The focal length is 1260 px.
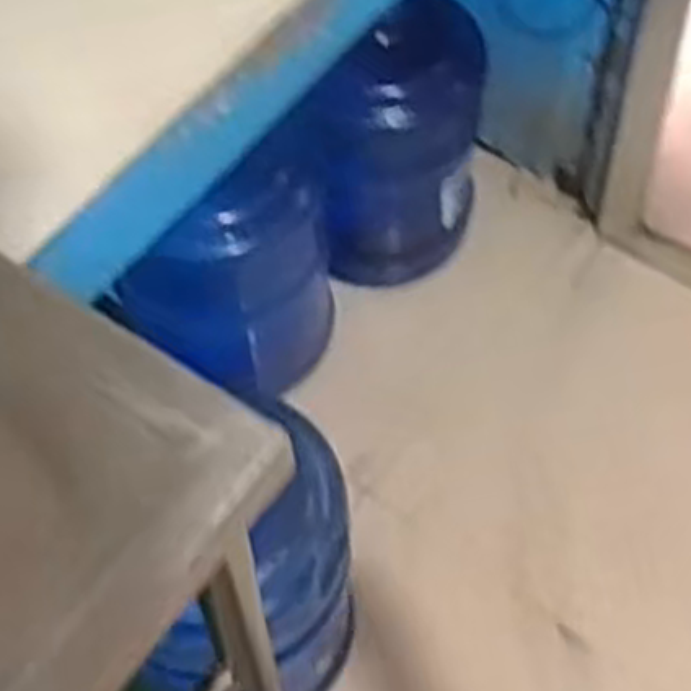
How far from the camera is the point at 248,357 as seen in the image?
5.111ft

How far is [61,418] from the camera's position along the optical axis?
0.648m

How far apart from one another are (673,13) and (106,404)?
0.978 meters

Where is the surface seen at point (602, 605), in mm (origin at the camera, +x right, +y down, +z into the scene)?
(302, 304, 1488)

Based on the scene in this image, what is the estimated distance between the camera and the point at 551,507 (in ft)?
5.096

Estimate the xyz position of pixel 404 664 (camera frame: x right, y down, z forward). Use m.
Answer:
(0.070, 0.363, 1.464)

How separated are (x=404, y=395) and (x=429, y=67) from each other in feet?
1.374

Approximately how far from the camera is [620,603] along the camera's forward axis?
4.885 feet

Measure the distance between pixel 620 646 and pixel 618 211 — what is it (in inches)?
22.93

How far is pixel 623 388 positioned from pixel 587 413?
0.201ft

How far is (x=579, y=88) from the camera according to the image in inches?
64.84

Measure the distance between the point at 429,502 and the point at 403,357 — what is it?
7.92 inches

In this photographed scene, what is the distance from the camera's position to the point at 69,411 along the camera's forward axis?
2.128 feet

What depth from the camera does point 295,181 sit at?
143.3 centimetres

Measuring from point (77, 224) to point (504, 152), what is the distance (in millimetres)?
1118

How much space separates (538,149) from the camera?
5.796ft

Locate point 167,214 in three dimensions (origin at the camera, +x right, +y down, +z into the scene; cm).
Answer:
(-11.6, -8.6, 82.0)

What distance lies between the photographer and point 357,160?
1.496 m
